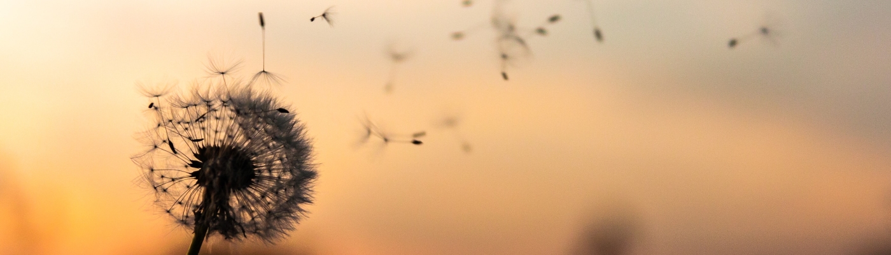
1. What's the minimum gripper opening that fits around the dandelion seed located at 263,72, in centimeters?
0.7 centimeters
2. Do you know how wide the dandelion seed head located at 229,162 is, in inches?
1.4 inches
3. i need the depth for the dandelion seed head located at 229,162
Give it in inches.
4.3 inches
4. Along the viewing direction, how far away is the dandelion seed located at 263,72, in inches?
5.1 inches
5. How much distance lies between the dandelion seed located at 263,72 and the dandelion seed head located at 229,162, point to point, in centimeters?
2.9 centimeters
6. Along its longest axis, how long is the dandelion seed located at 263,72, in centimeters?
1.7 centimeters
